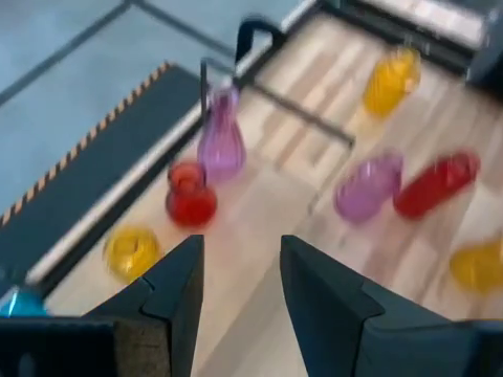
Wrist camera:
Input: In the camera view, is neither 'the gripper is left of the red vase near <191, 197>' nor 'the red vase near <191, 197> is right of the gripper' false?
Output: No.
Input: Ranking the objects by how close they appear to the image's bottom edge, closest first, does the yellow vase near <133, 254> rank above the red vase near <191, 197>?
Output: Yes.
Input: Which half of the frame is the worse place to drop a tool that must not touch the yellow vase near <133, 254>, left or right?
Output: Left.
